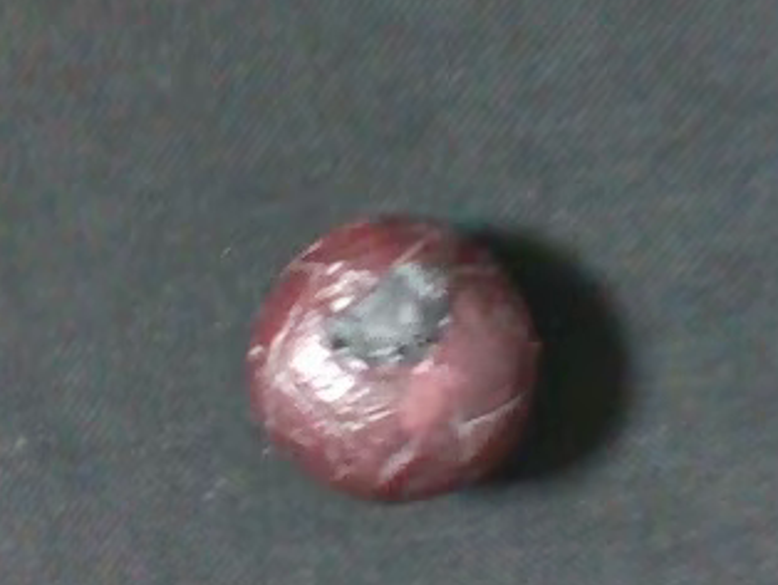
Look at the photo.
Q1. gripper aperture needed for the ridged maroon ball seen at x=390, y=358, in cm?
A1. approx. 5.6 cm

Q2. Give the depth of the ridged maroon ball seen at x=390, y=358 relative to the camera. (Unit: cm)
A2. approx. 28.9 cm

